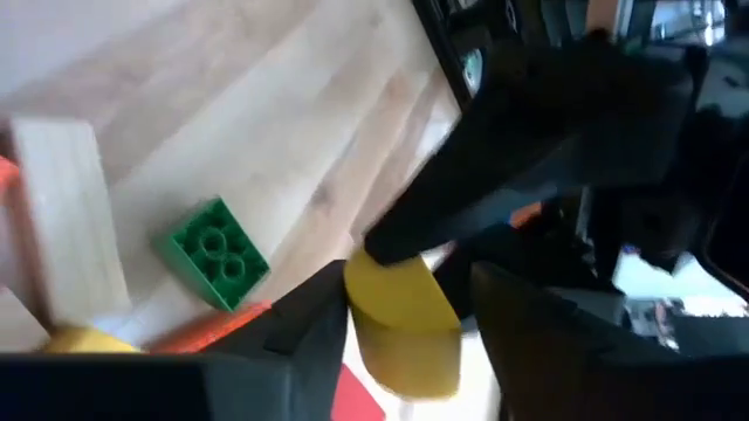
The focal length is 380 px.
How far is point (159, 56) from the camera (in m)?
0.188
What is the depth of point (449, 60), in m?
0.477
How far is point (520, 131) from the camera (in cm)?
11.0
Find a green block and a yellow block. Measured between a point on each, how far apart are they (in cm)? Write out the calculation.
Green block: at (206, 249), depth ≈ 17.9 cm
Yellow block: at (406, 323), depth ≈ 8.2 cm
Offset across the image ≈ 8.8 cm
Depth offset = 17.9 − 8.2 = 9.7 cm
Straight-line distance = √(offset across the image² + depth offset²) = √(8.8² + 9.7²) = 13.1 cm
